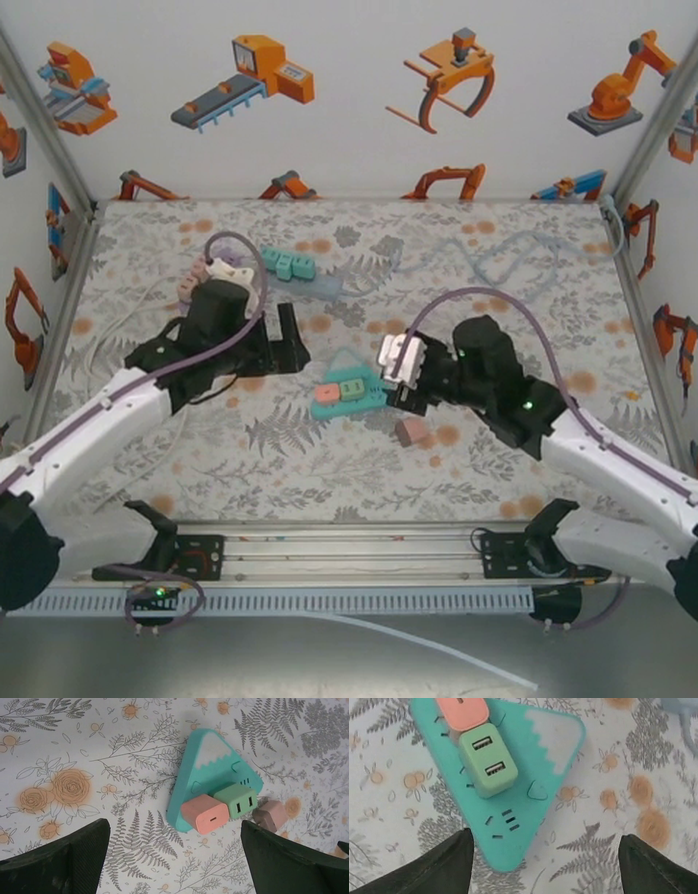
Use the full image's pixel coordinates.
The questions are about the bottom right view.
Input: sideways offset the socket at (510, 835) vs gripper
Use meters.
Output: 0.028 m to the left.
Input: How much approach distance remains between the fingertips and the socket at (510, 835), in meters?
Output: 0.076 m.
